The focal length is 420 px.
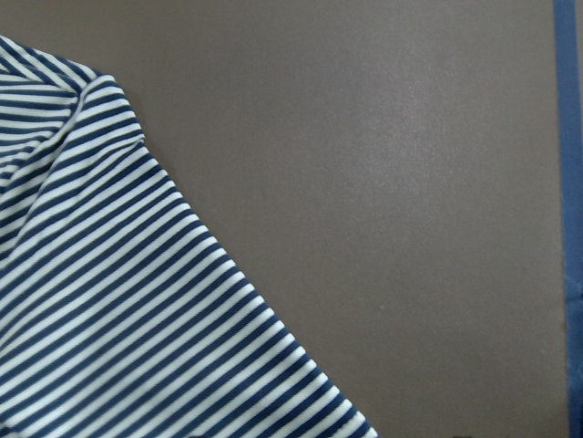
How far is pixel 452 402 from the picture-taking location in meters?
0.157

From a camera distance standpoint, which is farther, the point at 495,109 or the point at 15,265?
the point at 495,109

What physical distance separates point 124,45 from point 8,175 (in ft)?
0.265

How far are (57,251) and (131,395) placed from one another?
0.064m

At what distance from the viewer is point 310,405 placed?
15.5 cm

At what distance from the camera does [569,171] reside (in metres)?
0.180

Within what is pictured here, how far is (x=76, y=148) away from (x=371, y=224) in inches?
5.10

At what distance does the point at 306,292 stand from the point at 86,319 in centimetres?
8.7

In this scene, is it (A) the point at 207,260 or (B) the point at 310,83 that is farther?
(B) the point at 310,83

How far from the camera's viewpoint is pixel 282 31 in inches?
8.02

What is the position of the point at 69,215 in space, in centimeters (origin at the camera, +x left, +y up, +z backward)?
(9.2, 0.1, -17.4)

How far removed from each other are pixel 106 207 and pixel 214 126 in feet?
0.191

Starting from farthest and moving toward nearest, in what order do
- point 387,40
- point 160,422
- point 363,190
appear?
point 387,40, point 363,190, point 160,422

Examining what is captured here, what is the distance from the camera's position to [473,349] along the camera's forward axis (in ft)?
0.530

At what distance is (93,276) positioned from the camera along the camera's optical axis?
0.554 ft

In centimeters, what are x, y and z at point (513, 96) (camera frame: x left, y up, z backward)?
(-10.0, 5.5, -19.1)

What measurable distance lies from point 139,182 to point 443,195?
129 mm

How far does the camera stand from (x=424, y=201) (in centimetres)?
17.8

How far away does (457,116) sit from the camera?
18.9 centimetres

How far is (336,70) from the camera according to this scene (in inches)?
7.76

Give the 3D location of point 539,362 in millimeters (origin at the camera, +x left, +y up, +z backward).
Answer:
(-94, -55, -160)

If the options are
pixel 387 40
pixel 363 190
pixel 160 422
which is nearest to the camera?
pixel 160 422

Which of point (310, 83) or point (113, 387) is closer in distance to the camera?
point (113, 387)
